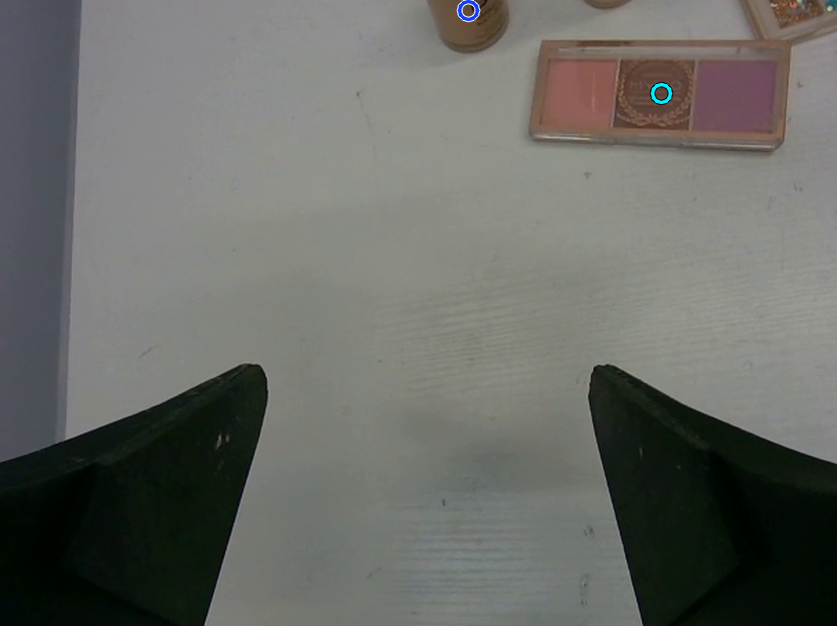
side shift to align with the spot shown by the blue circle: right by 16 millimetres
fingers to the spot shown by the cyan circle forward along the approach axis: 143 millimetres
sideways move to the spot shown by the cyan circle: right by 100 millimetres
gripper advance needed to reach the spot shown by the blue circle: 173 millimetres
